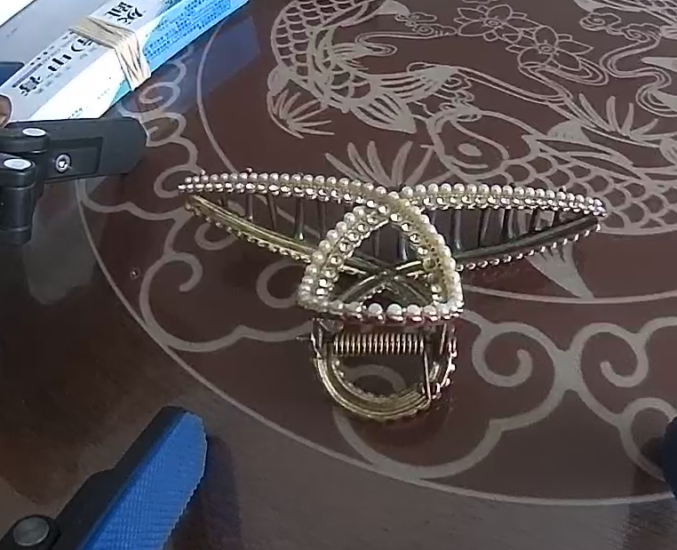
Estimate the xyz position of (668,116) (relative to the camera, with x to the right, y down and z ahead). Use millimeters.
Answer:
(114, -56, 160)

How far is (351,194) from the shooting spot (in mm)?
120

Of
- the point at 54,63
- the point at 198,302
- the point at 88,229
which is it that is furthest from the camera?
the point at 54,63

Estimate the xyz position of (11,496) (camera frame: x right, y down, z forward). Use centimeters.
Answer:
(-8.9, 5.8, 11.8)

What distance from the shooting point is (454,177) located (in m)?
0.155

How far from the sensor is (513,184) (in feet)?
0.494

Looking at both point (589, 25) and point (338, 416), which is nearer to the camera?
point (338, 416)

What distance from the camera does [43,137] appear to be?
0.445 feet

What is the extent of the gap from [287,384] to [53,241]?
99 millimetres

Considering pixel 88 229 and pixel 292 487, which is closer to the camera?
pixel 292 487

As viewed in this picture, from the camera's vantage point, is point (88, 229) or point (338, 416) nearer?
point (338, 416)

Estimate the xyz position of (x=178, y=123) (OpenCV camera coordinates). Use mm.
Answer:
(-60, -54, 189)

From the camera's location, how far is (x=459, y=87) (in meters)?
0.179

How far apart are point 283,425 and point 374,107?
0.109 m

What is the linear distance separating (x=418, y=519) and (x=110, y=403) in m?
0.081

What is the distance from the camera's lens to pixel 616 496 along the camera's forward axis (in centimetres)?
9.9

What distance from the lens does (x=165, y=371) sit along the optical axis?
5.22 inches

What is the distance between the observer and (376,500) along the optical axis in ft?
0.355

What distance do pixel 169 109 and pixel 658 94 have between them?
18.3 centimetres

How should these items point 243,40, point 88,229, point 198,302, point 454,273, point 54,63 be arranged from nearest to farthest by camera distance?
point 454,273, point 198,302, point 88,229, point 54,63, point 243,40

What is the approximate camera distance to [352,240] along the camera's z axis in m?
0.114

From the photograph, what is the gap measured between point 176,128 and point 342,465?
13.2 cm

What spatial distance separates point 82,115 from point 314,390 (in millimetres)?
142
